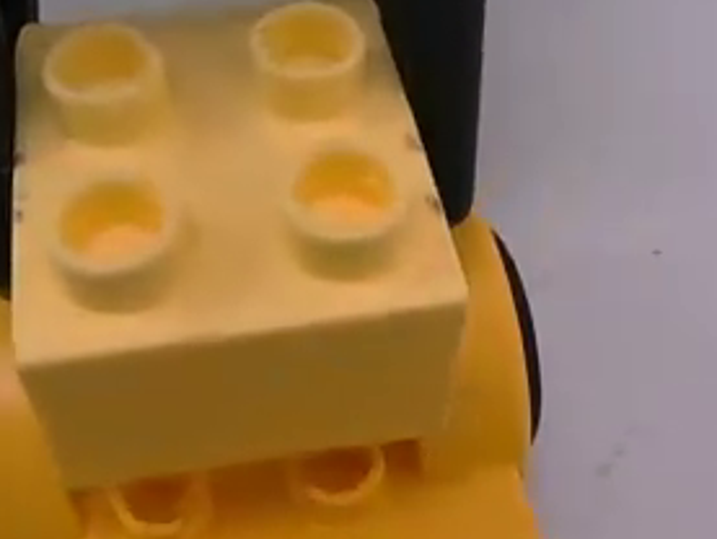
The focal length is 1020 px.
| greater camera distance (point (53,130), point (663,527)) | point (663,527) |
| measured depth of point (392,475) (cm) | 9.4 |
| sensor-to-point (389,345) distance (cm) | 7.3 |
| real distance point (298,361) to point (663,527) (cm) | 6.3 |
